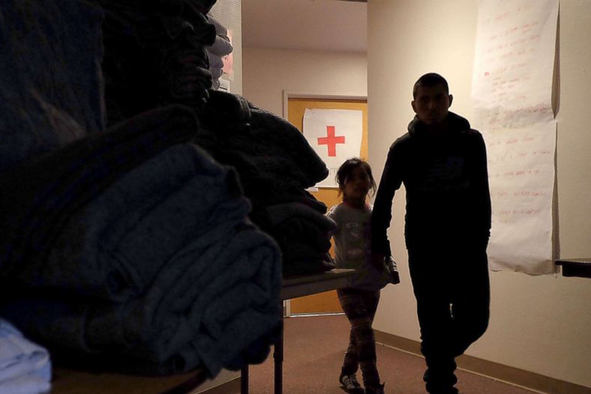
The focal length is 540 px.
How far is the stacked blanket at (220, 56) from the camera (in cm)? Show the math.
Edge pixels: (219, 22), (215, 89)
Physical size ≈ 15.5 cm
Apparent size = √((219 − 215)² + (89 − 22)²) = 67 px
Distance from the camera = focal length × physical size ÷ apparent size = 540 × 15.5 ÷ 67 = 124.9 cm
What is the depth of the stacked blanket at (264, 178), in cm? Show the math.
Edge pixels: (216, 90), (330, 269)
Physical size ≈ 45.0 cm
Apparent size = √((330 − 216)² + (269 − 90)²) = 212 px
Distance from the camera = focal length × physical size ÷ apparent size = 540 × 45.0 ÷ 212 = 114.6 cm
